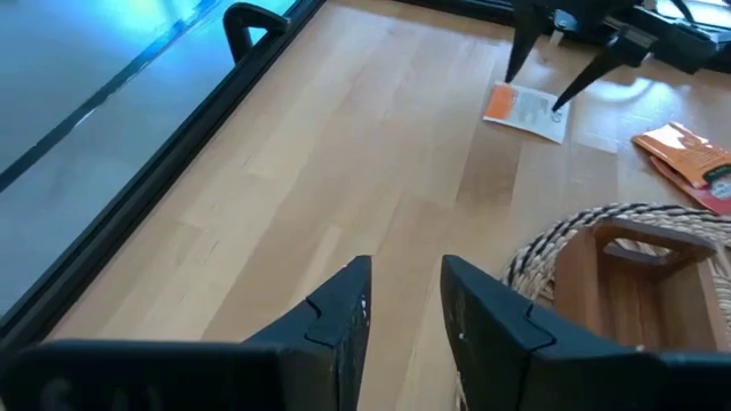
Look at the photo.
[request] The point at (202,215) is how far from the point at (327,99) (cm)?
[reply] Somewhere around 17.7 cm.
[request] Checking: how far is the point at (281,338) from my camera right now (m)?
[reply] I'd say 0.060 m.
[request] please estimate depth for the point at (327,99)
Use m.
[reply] 0.395 m.
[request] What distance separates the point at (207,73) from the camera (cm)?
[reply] Approximately 170.1 cm.
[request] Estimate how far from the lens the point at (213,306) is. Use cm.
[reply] Roughly 26.5 cm.
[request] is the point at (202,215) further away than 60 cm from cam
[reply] No
